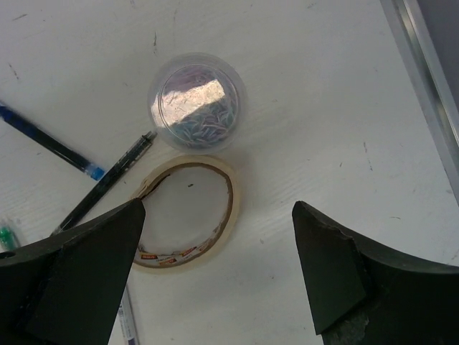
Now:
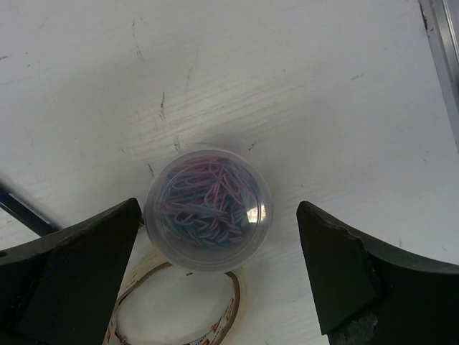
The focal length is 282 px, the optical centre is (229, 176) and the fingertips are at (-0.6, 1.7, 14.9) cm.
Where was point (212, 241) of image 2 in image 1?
[203, 138]
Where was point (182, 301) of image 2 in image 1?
[187, 208]
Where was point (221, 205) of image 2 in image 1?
[208, 109]
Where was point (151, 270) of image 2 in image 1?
[158, 177]
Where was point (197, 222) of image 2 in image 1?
[190, 121]
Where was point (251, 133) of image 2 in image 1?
[229, 59]
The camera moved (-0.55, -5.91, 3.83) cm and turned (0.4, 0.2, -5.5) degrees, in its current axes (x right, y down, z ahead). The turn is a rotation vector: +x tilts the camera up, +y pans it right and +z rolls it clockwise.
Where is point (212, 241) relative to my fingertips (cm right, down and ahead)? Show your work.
Match in image 1: (203, 138)
Lens distortion: small
With the camera's turn undone = (203, 138) rotated by (-0.4, -0.2, 5.5) degrees = (206, 138)
Parallax in y = 138 - 241 = -103 px
Pixels from centre = 138 - 176 = -38 px
Depth = (focal length * move down - pixels from centre * move ahead) / parallax = (282 * (-5.91) - (-38) * 3.83) / (-103) = (-1666.62 - (-145.54)) / (-103) = -1521.08 / (-103) = 14.8 cm
Right of the camera = (x - centre x) * depth / focal length = (212 - 229) * 14.8 / 282 = -0.9 cm
Down from the camera = (y - centre y) * depth / focal length = (241 - 176) * 14.8 / 282 = 3.4 cm
From the fingertips = (right, down, depth) - fingertips = (-0.9, 3.4, 14.8) - (-0.6, 1.7, 14.9) = (-0.3, 1.7, -0.1) cm
Would closing now pinch that exact spot? yes
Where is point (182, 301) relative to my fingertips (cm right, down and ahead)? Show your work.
Match in image 1: (187, 208)
Lens distortion: small
With the camera's turn undone = (187, 208) rotated by (-0.4, -0.2, 5.5) degrees = (183, 206)
Parallax in y = 206 - 301 = -95 px
Pixels from centre = 206 - 176 = 30 px
Depth = (focal length * move down - pixels from centre * move ahead) / parallax = (282 * (-5.91) - 30 * 3.83) / (-95) = (-1666.62 - 114.9) / (-95) = -1781.52 / (-95) = 18.8 cm
Right of the camera = (x - centre x) * depth / focal length = (182 - 229) * 18.8 / 282 = -3.1 cm
Down from the camera = (y - centre y) * depth / focal length = (301 - 176) * 18.8 / 282 = 8.3 cm
From the fingertips = (right, down, depth) - fingertips = (-3.1, 8.3, 18.8) - (-0.6, 1.7, 14.9) = (-2.5, 6.6, 3.9) cm
Would closing now pinch that exact spot? no
